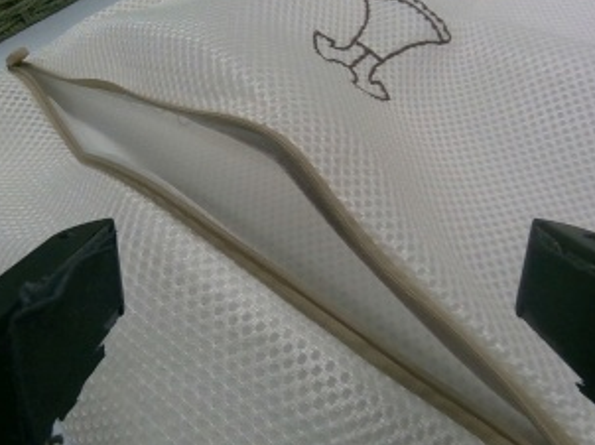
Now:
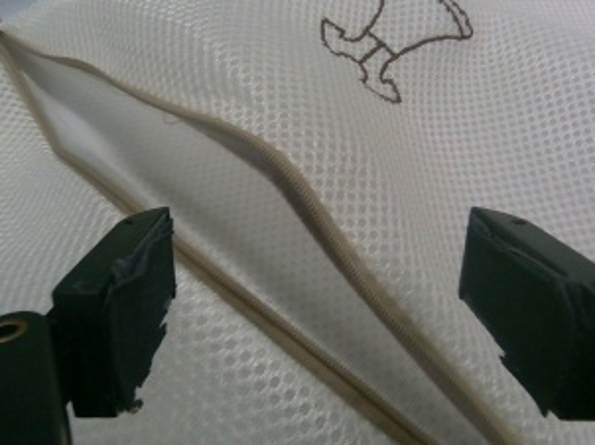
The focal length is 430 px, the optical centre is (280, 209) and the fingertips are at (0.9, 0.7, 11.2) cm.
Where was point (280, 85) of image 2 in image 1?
[280, 83]
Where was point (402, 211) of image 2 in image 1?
[395, 187]
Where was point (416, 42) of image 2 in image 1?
[400, 48]
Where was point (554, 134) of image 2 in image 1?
[542, 125]
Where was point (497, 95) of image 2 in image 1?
[477, 90]
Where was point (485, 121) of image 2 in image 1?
[468, 113]
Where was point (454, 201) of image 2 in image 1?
[446, 184]
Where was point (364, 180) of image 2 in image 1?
[358, 158]
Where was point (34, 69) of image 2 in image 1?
[59, 94]
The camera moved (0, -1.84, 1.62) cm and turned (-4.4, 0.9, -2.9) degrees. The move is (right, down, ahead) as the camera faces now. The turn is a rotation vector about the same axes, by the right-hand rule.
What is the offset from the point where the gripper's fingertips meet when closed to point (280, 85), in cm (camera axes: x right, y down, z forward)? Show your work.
In image 1: (280, 83)
Lens distortion: small
With the camera's turn undone = (280, 83) rotated by (4.4, -0.9, 2.9) degrees = (281, 46)
Disparity in y = 46 − 85 = -39 px
Pixels from centre = 46 − 209 = -163 px
Depth = (focal length × move down − pixels from centre × move ahead) / disparity = (430 × (-1.84) − (-163) × 1.62) / (-39) = (-791.2 − (-264.06)) / (-39) = -527.14 / (-39) = 13.5 cm
Right of the camera = (x − centre x) × depth / focal length = (280 − 280) × 13.5 / 430 = 0.0 cm
Down from the camera = (y − centre y) × depth / focal length = (85 − 209) × 13.5 / 430 = -3.9 cm
From the fingertips = (right, down, depth) − fingertips = (0.0, -3.9, 13.5) − (0.9, 0.7, 11.2) = (-0.9, -4.6, 2.3) cm
Between the fingers? no
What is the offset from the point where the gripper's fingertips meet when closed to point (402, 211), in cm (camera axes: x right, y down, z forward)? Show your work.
In image 1: (395, 187)
Lens distortion: small
With the camera's turn undone = (395, 187) rotated by (4.4, -0.9, 2.9) degrees = (390, 160)
Disparity in y = 160 − 211 = -51 px
Pixels from centre = 160 − 209 = -49 px
Depth = (focal length × move down − pixels from centre × move ahead) / disparity = (430 × (-1.84) − (-49) × 1.62) / (-51) = (-791.2 − (-79.38)) / (-51) = -711.82 / (-51) = 14.0 cm
Right of the camera = (x − centre x) × depth / focal length = (402 − 280) × 14.0 / 430 = 4.0 cm
Down from the camera = (y − centre y) × depth / focal length = (211 − 209) × 14.0 / 430 = 0.1 cm
From the fingertips = (right, down, depth) − fingertips = (4.0, 0.1, 14.0) − (0.9, 0.7, 11.2) = (3.1, -0.6, 2.8) cm
Between the fingers? no
